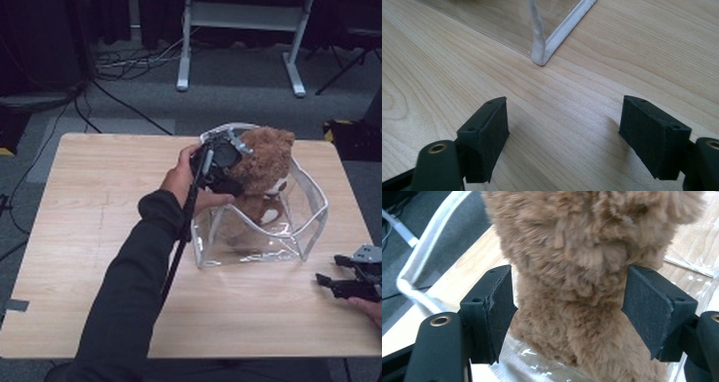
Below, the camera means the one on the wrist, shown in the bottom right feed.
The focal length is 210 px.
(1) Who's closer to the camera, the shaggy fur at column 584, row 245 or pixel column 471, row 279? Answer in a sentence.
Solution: The closer one is the shaggy fur at column 584, row 245.
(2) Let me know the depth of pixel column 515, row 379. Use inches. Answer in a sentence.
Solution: Its depth is about 11.5 inches.
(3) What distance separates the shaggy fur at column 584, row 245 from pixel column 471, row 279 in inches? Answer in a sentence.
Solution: My estimate is 13.4 inches.
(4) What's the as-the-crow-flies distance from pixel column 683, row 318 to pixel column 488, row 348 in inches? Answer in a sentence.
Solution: That's roughly 2.9 inches.
